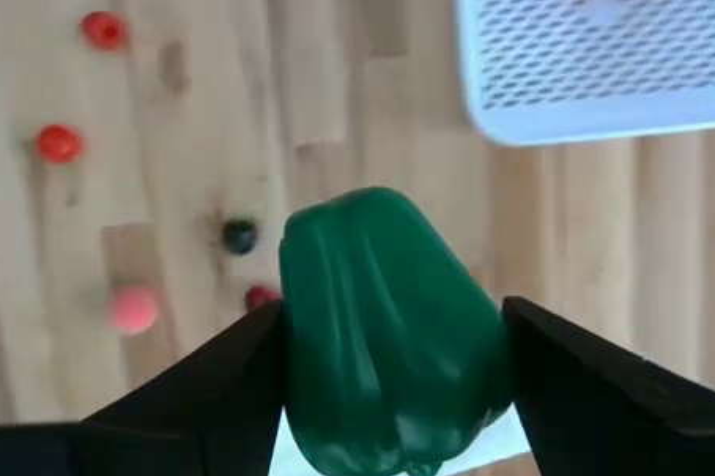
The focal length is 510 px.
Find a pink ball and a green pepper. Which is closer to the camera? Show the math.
Pink ball: at (134, 301), depth ≈ 34.0 cm
Green pepper: at (400, 383), depth ≈ 8.7 cm
Compare the depths: 8.7 < 34.0
Closer to the camera: green pepper
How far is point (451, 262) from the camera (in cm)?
9.6
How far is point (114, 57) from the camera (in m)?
0.33
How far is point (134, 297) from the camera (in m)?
0.34
